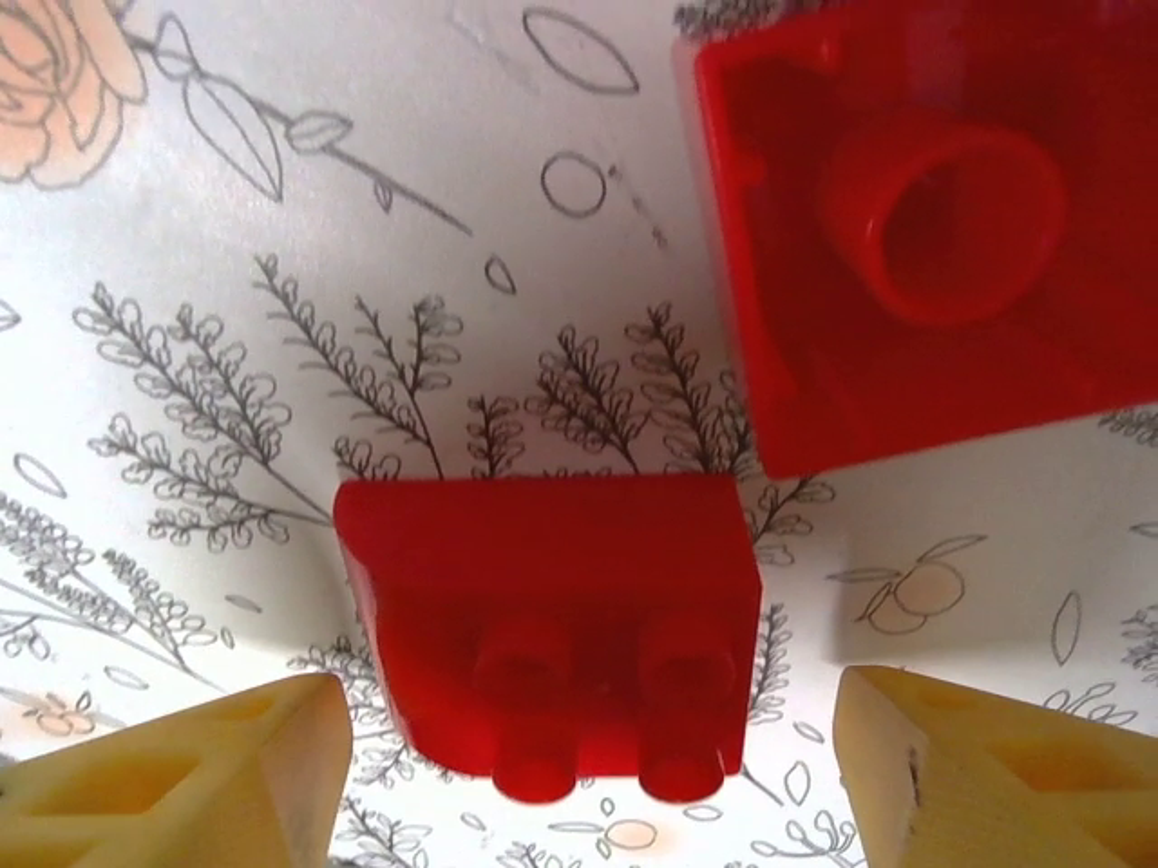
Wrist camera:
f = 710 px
> In this picture, how far from the camera is the red lego?
About 3 in
